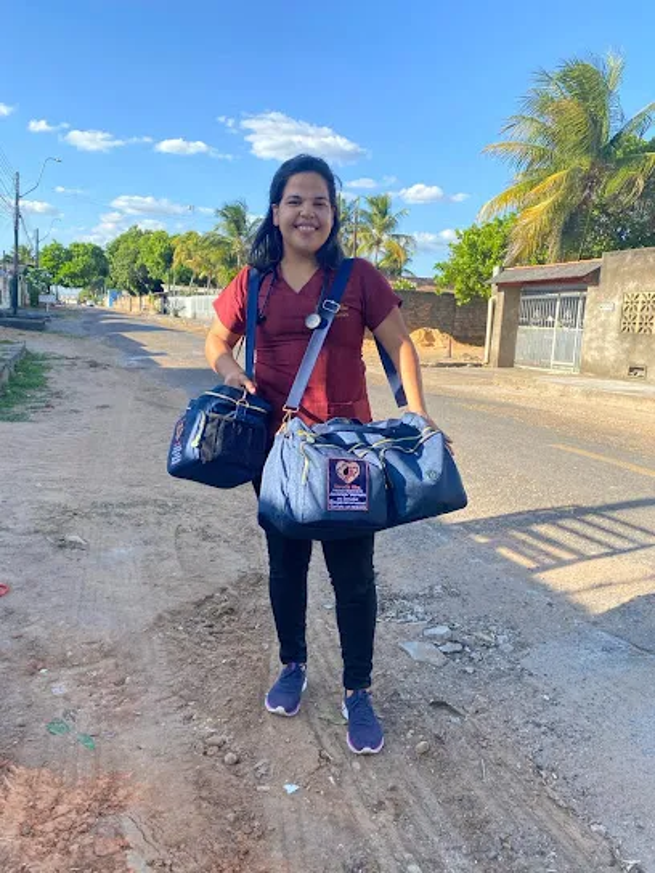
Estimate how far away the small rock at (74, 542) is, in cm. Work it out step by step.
Edges: (59, 541), (87, 543)
True size ≈ 15.8 cm
Size in the image = √((87 − 59)² + (543 − 541)²) = 28 px
Focal length ≈ 710 px
Distance = focal length × true size ÷ size in the image = 710 × 15.8 ÷ 28 = 400.6 cm
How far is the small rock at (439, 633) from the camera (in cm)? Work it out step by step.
Edges: (423, 633), (452, 633)
True size ≈ 12.7 cm
Size in the image = 452 − 423 = 29 px
Distance = focal length × true size ÷ size in the image = 710 × 12.7 ÷ 29 = 310.9 cm
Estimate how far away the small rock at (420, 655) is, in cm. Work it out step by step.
Edges: (400, 646), (446, 658)
True size ≈ 19.7 cm
Size in the image = √((446 − 400)² + (658 − 646)²) = 48 px
Distance = focal length × true size ÷ size in the image = 710 × 19.7 ÷ 48 = 291.4 cm
